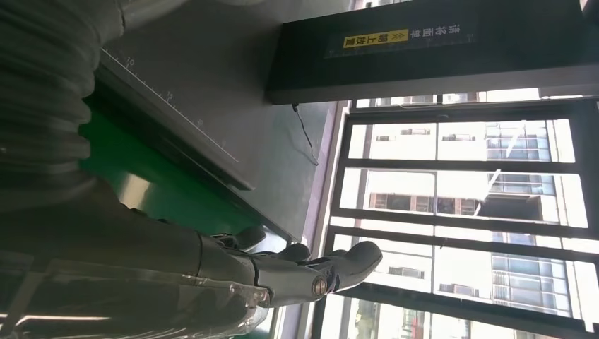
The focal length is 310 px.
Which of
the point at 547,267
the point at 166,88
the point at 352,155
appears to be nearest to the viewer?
the point at 166,88

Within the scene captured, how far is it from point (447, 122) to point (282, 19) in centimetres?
231.2

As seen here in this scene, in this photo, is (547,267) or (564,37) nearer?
(564,37)

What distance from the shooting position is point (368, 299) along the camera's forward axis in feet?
7.13

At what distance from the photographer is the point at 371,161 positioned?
8.328 ft

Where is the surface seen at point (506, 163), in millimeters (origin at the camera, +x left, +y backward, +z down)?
(-1506, -2180, -72)

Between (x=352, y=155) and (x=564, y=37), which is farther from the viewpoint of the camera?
(x=352, y=155)

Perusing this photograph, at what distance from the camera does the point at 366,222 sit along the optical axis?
238.4 centimetres

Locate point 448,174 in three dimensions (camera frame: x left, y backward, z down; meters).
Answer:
(-1.139, -2.295, 0.010)

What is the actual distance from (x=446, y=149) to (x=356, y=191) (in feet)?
2.51

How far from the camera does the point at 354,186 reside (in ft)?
8.27

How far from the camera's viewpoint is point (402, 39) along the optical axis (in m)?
0.38

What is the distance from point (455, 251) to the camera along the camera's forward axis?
2.11 m

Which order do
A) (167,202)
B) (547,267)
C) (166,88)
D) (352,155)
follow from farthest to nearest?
(352,155), (547,267), (167,202), (166,88)

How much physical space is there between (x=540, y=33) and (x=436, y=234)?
2086 mm

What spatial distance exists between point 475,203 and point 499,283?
0.55 m

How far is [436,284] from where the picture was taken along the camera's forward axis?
206.9 cm

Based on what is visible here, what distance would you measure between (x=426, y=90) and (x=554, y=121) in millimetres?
2473

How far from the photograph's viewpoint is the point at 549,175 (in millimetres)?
2062

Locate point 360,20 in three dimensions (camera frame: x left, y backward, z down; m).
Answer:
(-0.087, -0.422, -0.214)

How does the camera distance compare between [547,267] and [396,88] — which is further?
[547,267]

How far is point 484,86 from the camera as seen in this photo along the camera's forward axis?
342 millimetres

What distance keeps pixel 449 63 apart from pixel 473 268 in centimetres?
210.4
